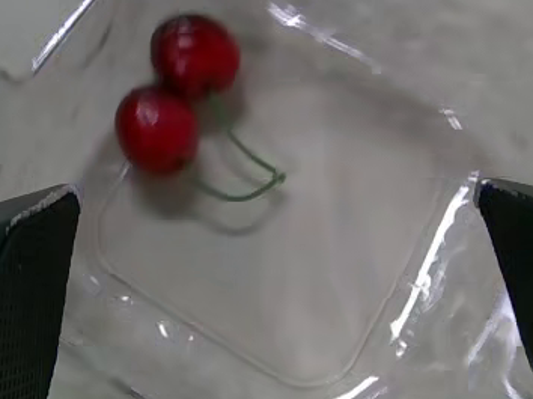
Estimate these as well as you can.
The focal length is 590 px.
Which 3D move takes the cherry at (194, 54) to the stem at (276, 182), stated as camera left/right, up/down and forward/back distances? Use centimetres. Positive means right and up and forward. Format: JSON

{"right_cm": 2.9, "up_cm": -4.4, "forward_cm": 1.2}

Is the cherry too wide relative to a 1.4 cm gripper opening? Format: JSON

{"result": true}

